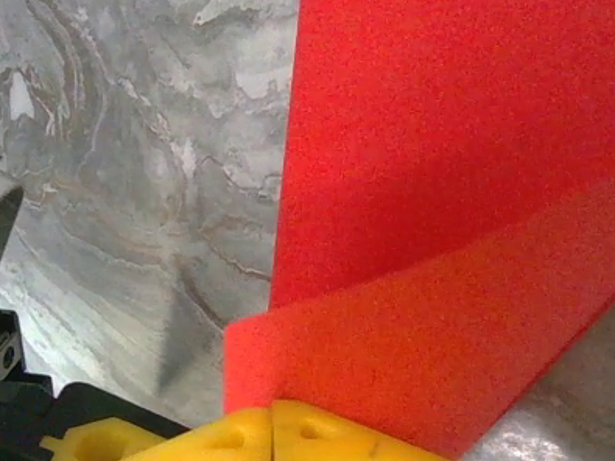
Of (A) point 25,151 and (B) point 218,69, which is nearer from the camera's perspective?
(B) point 218,69

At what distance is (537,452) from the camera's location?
0.10 meters

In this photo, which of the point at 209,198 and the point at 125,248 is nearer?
the point at 209,198

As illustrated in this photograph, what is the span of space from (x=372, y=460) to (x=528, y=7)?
62 mm

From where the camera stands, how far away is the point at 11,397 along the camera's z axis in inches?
5.29

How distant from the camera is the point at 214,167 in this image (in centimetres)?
14.4

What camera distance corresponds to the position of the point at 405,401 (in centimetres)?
8.8

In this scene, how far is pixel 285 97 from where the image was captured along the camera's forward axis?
124 millimetres

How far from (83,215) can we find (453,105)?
0.14 m

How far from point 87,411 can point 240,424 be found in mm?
71

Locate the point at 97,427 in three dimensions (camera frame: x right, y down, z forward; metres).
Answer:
(-0.047, 0.044, 0.136)

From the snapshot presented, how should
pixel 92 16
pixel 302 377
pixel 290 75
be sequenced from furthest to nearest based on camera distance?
1. pixel 92 16
2. pixel 290 75
3. pixel 302 377

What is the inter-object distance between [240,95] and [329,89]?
0.105 ft

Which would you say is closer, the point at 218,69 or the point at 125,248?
the point at 218,69

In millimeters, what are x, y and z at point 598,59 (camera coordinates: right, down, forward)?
(37, -22, 79)

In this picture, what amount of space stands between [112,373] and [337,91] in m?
0.13

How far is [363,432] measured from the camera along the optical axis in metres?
0.08

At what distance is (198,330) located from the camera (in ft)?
0.52

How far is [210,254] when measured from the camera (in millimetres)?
149

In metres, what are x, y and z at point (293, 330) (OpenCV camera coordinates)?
(-0.002, 0.014, 0.089)

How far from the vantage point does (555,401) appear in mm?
96

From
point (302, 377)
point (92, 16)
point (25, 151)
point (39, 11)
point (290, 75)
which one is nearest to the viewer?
point (302, 377)
